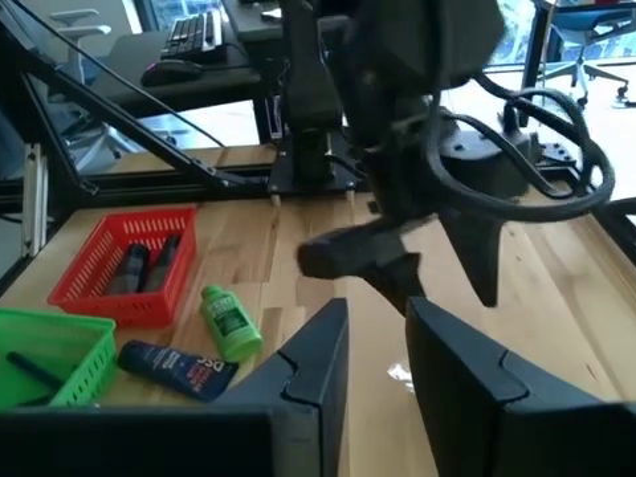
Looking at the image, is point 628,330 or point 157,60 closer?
point 628,330

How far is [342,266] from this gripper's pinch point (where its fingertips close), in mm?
129

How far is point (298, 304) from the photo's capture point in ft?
1.503

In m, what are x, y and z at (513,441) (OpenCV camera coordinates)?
(0.025, 0.026, 0.053)

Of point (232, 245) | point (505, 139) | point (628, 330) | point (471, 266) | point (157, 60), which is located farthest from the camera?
point (157, 60)

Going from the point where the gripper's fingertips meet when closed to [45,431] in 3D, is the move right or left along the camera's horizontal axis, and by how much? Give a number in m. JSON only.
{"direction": "left", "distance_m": 0.038}

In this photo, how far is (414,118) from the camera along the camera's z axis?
0.247 metres

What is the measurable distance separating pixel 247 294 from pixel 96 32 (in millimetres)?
2325

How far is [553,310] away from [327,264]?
0.294 m

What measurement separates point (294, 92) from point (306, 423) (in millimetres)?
522

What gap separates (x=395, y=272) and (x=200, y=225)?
1.310 feet

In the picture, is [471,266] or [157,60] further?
[157,60]

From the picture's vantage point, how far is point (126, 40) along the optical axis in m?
1.224

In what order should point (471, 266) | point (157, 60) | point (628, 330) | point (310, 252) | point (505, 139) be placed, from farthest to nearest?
point (157, 60), point (628, 330), point (471, 266), point (310, 252), point (505, 139)

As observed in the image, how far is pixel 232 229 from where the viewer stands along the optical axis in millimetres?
580

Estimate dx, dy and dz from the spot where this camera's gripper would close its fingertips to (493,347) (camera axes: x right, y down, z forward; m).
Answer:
(0.014, 0.001, -0.035)

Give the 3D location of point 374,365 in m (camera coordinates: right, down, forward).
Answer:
(0.052, 0.115, 0.387)

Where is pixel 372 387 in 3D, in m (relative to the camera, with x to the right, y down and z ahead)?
(0.048, 0.129, 0.369)

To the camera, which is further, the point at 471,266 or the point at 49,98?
the point at 49,98

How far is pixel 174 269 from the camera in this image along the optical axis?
0.449m

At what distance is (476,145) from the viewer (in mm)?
230

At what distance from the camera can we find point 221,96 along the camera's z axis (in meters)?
0.905

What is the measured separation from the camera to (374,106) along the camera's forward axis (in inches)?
9.47

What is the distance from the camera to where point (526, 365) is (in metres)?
0.067

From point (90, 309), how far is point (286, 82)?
335 millimetres

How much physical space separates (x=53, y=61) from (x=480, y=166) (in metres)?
0.548

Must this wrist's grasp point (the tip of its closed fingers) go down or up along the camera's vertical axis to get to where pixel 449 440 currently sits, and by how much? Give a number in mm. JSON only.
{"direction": "down", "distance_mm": 18}
